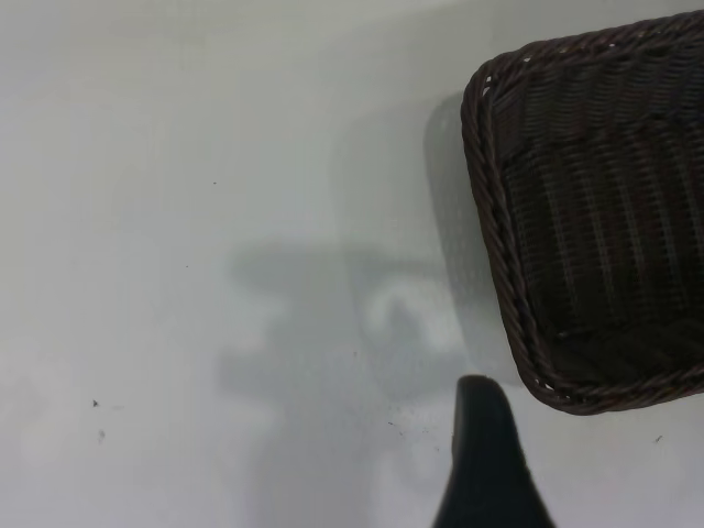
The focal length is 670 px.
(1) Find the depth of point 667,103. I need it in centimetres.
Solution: Around 42.9 centimetres.
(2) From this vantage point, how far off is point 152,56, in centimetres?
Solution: Around 45.0 centimetres.
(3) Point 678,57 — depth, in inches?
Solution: Around 14.9 inches.
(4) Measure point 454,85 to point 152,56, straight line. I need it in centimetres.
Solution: Around 20.2 centimetres.
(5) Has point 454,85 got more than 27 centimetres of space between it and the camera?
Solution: Yes.
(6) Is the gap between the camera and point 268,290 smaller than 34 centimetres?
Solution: No.
